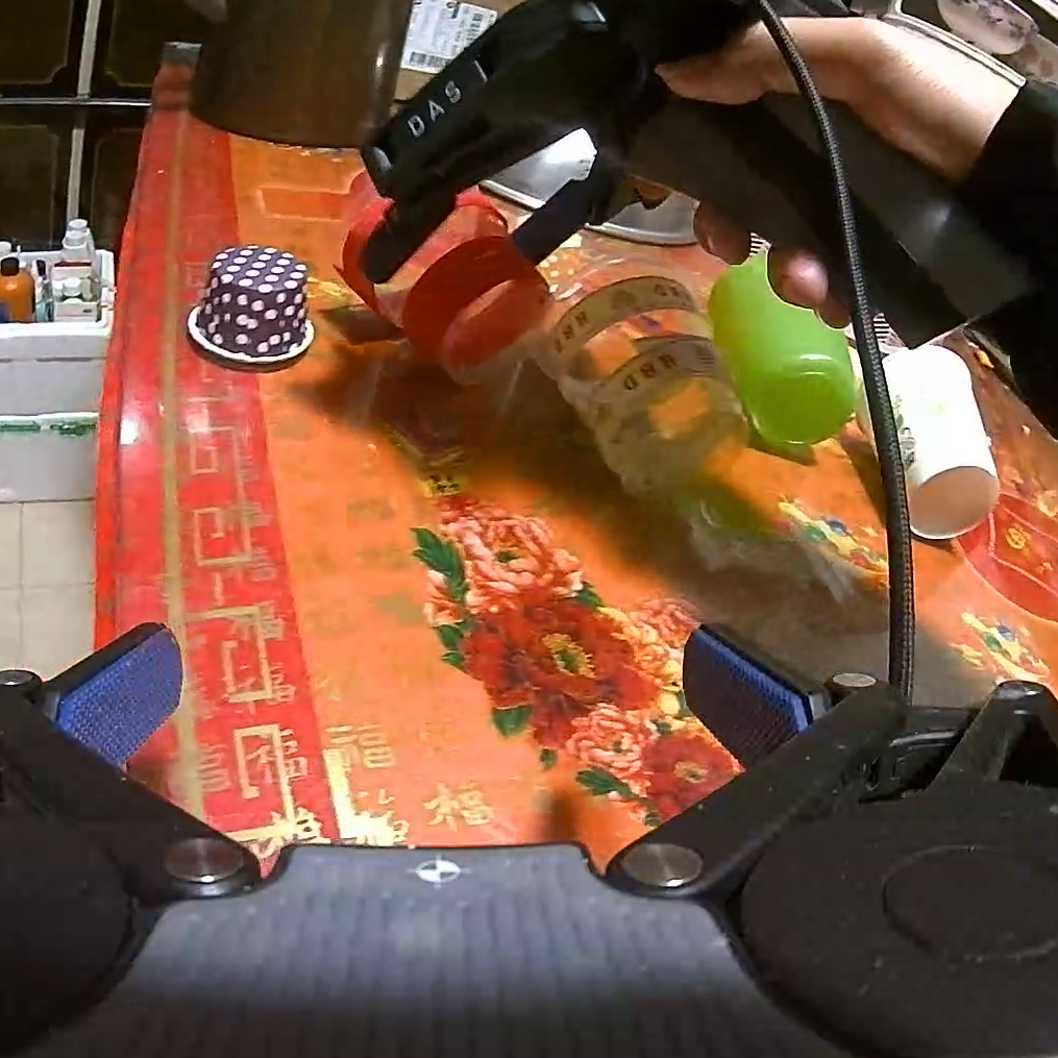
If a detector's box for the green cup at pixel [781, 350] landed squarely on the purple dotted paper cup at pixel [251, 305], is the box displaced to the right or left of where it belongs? left
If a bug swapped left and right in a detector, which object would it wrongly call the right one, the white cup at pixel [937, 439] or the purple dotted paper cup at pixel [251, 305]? the purple dotted paper cup
